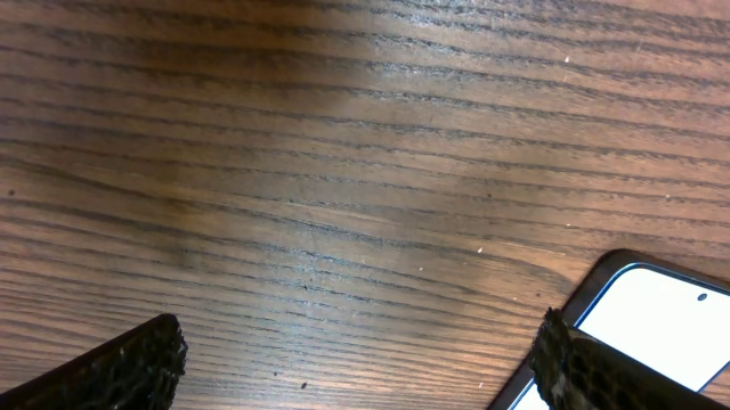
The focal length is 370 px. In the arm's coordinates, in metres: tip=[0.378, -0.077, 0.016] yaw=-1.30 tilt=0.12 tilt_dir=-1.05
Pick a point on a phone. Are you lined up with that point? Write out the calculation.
Phone: pixel (647, 305)
Spot straight below the gripper: (354, 282)
Offset right in the picture ≈ 0.100 m
Offset up in the picture ≈ -0.011 m
Picture right, in the arm's axes = (cos(yaw), sin(yaw)) = (cos(-1.30), sin(-1.30)) = (0.267, -0.964)
Picture up, in the arm's axes = (-sin(yaw), cos(yaw)) = (0.964, 0.267)
Move = offset right × picture right + offset up × picture up = 0.100 × (0.267, -0.964) + (-0.011) × (0.964, 0.267) = (0.016, -0.099) m
New position = tip + move = (0.378, -0.077) + (0.016, -0.099) = (0.394, -0.176) m
Distance to move = √(0.016² + (-0.099)²) = 0.100 m
Lined up (within 0.02 m)? 0.100 ≥ 0.02, so no
